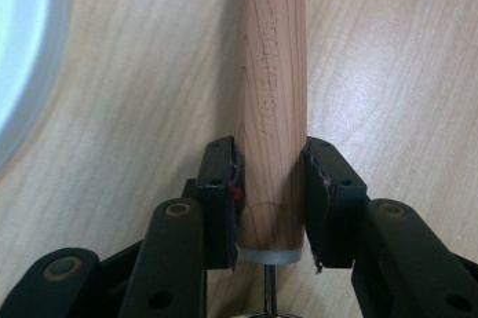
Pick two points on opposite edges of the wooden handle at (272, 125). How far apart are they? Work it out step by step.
Actual size ≈ 2.1 cm
Opposite edges: (237, 124), (306, 126)
Apparent size = √((306 - 237)² + (126 - 124)²) = 69 px
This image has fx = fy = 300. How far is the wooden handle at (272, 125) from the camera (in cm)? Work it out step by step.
Distance from the camera = focal length × actual size / apparent size = 300 × 2.1 / 69 = 9.1 cm
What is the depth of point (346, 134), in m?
0.119
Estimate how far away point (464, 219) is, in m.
0.119
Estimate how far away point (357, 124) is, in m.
0.119
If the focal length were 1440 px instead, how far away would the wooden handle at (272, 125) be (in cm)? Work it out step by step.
Distance from the camera = focal length × actual size / apparent size = 1440 × 2.1 / 69 = 43.8 cm
